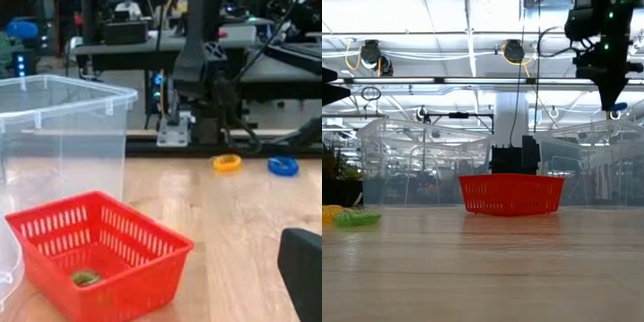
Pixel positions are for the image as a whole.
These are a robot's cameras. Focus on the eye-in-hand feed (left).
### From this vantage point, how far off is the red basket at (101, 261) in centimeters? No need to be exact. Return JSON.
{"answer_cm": 44}

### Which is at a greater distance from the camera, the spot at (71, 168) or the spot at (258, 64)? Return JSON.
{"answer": "spot at (258, 64)"}

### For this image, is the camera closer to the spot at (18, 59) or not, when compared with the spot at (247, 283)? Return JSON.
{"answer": false}

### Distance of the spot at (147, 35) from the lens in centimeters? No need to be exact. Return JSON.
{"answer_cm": 110}

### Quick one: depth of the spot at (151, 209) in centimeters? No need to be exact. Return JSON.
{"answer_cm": 56}

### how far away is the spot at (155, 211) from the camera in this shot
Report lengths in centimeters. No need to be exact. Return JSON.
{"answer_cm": 56}

